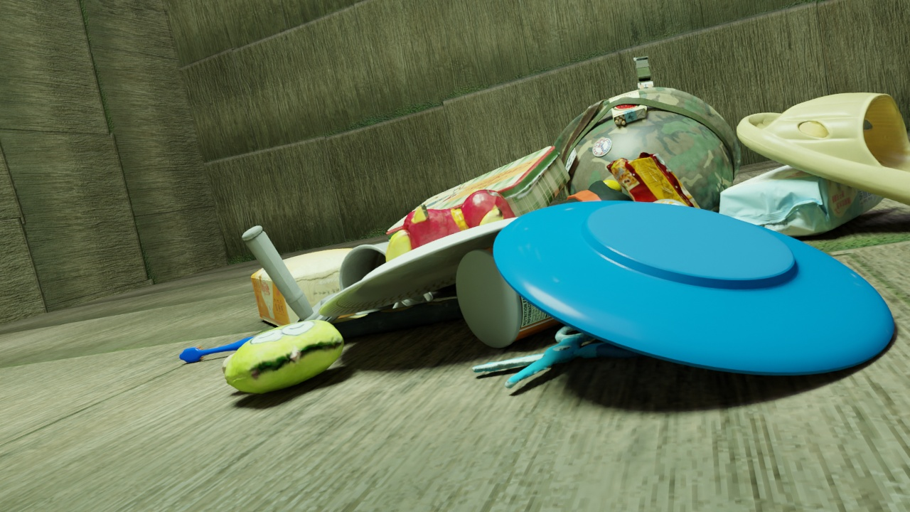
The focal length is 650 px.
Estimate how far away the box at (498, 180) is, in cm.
75.7
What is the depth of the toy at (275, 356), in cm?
51.2
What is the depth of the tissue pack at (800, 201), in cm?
71.5
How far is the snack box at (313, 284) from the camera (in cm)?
85.3
